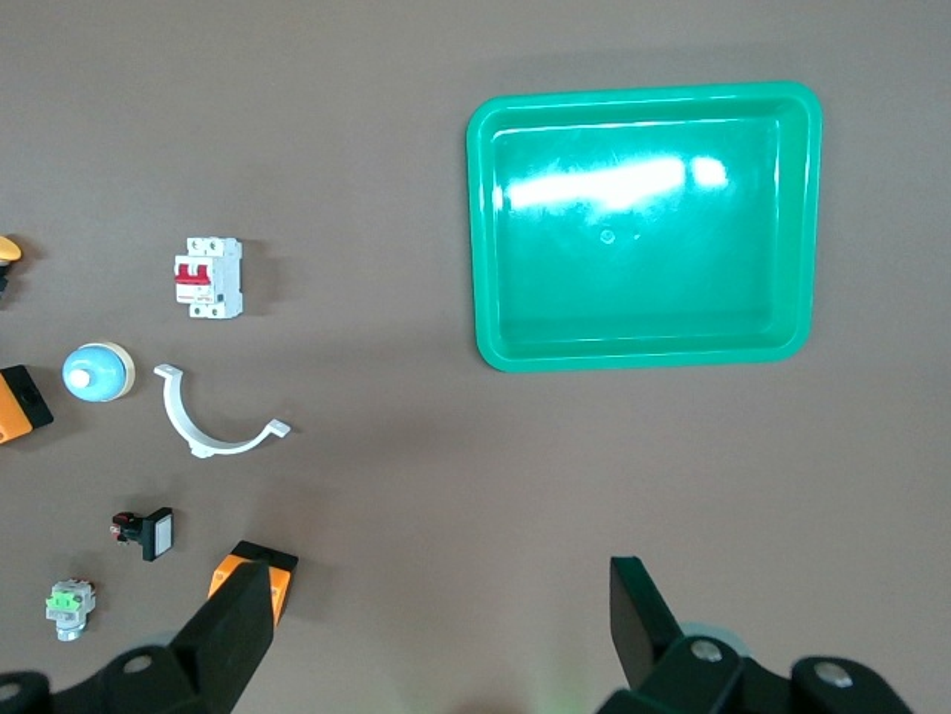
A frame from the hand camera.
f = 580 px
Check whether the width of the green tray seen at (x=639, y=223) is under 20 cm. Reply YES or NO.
NO
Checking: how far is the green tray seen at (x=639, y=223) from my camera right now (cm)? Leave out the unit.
57.7
